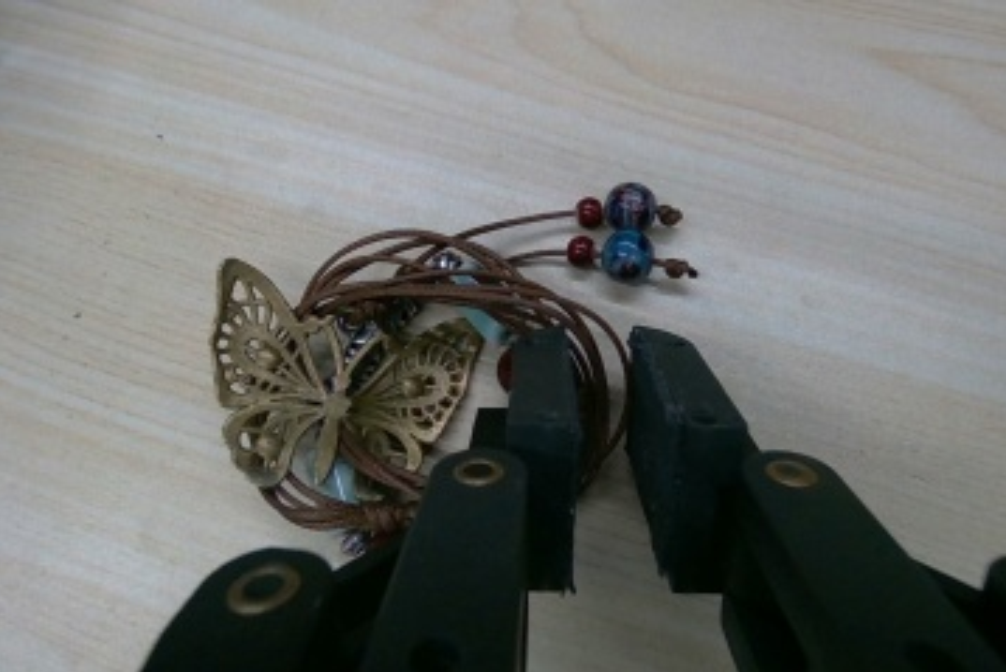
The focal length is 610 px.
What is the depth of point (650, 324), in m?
0.118
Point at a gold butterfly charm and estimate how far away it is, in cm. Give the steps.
Pixel: (285, 372)
Opposite edges: (215, 363), (444, 423)
Apparent size = √((444 - 215)² + (423 - 363)²) = 237 px
Actual size ≈ 4.2 cm
Depth = focal length · actual size / apparent size = 610 · 4.2 / 237 = 10.8 cm
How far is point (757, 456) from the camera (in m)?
0.071
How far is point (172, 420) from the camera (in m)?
0.119
